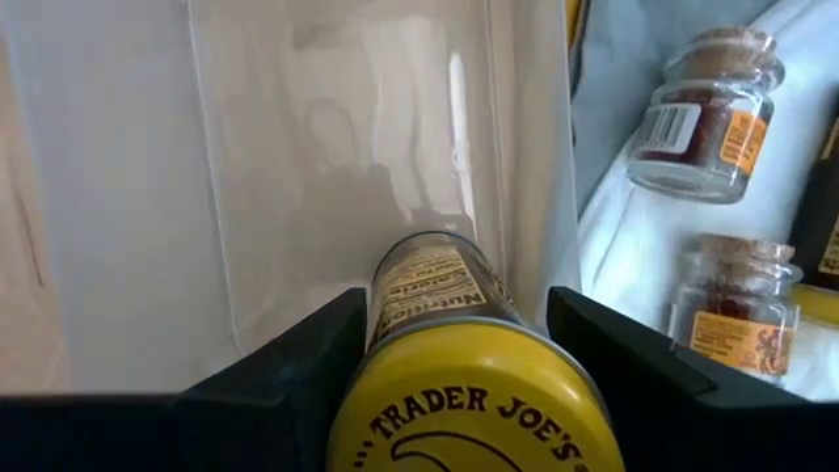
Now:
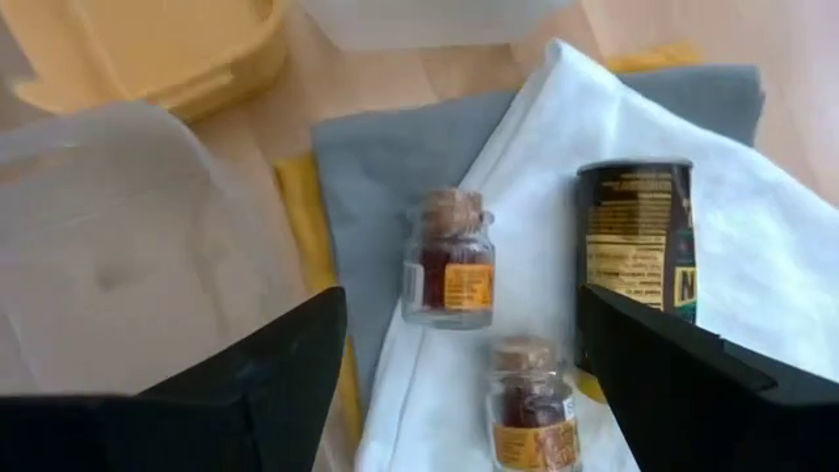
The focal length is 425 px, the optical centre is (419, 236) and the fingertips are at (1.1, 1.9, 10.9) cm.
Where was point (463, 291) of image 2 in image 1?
[741, 145]
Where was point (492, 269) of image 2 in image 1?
[764, 136]
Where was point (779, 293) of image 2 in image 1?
out of view
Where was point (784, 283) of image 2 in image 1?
out of view
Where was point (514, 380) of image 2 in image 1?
[730, 266]
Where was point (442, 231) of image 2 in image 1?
[720, 75]
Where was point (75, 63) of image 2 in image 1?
out of view
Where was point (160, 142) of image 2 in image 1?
out of view
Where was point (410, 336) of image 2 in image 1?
[622, 196]
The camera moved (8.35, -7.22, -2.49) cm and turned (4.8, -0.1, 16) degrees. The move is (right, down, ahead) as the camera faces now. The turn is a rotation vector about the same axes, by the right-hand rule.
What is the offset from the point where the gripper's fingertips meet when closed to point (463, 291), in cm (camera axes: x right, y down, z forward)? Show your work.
In image 1: (741, 145)
Lens distortion: small
With the camera's turn undone = (741, 145) rotated by (-4.8, 0.1, -16) degrees = (703, 98)
Parallax in x = 703 - 463 = 240 px
Pixels from centre = 703 - 419 = 284 px
Depth = (focal length × move right - pixels from centre × move ahead) / parallax = (425 × 8.35 - 284 × (-2.49)) / 240 = (3548.75 - (-707.16)) / 240 = 4255.91 / 240 = 17.7 cm
Right of the camera = (x - centre x) × depth / focal length = (463 - 419) × 17.7 / 425 = 1.8 cm
Down from the camera = (y - centre y) × depth / focal length = (291 - 236) × 17.7 / 425 = 2.3 cm
Offset = (right, down, depth) - fingertips = (1.8, 2.3, 17.7) - (1.1, 1.9, 10.9) = (0.7, 0.4, 6.8) cm
Would the fingertips close on that exact spot? no
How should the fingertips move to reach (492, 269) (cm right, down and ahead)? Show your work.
In image 1: (764, 136)
Lens distortion: small
With the camera's turn undone = (764, 136) rotated by (-4.8, 0.1, -16) degrees = (722, 84)
Parallax in x = 722 - 492 = 230 px
Pixels from centre = 722 - 419 = 303 px
Depth = (focal length × move right - pixels from centre × move ahead) / parallax = (425 × 8.35 - 303 × (-2.49)) / 230 = (3548.75 - (-754.47)) / 230 = 4303.22 / 230 = 18.7 cm
Right of the camera = (x - centre x) × depth / focal length = (492 - 419) × 18.7 / 425 = 3.2 cm
Down from the camera = (y - centre y) × depth / focal length = (269 - 236) × 18.7 / 425 = 1.5 cm
Offset = (right, down, depth) - fingertips = (3.2, 1.5, 18.7) - (1.1, 1.9, 10.9) = (2.1, -0.4, 7.8) cm
Would the fingertips close on that exact spot? no
